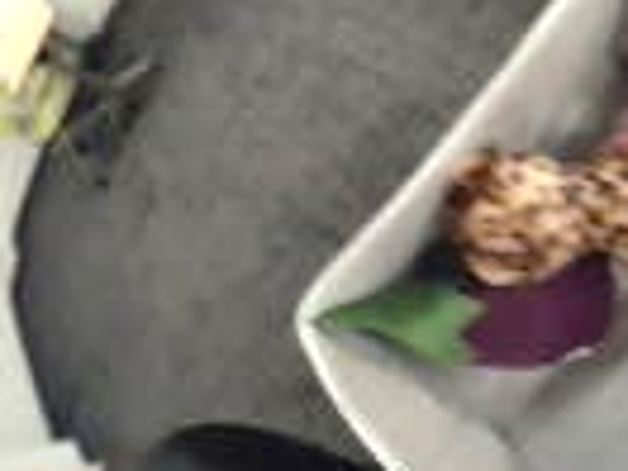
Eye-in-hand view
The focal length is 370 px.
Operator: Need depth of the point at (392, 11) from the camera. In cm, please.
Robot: 119.9
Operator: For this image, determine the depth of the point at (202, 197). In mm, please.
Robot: 1464
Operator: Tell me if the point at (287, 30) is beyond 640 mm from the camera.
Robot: yes
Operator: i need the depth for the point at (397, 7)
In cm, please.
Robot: 119.1
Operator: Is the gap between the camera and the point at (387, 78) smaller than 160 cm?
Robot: yes
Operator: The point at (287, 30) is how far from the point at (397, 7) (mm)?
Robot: 445
